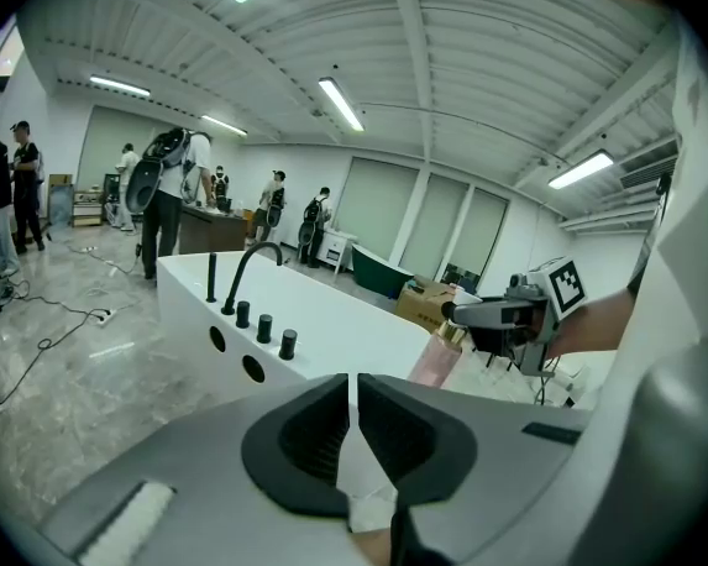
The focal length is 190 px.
Tell me if the spot at 424,124 is beyond 4 metres from the camera.
No
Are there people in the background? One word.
Yes
How far does the camera sit from the bottle seen at 434,362, in m? Answer in a sentence.
Relative to the camera, the bottle seen at 434,362 sits at a depth of 0.23 metres.
I'm wondering how far the spot at 468,252 is from the bottle seen at 434,362. [m] Answer in a sentence.
The bottle seen at 434,362 and the spot at 468,252 are 3.89 metres apart.
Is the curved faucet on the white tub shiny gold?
No, it's black.
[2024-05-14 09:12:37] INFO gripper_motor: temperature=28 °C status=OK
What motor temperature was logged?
The logged motor temperature was 28 °C.
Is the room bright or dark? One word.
Bright
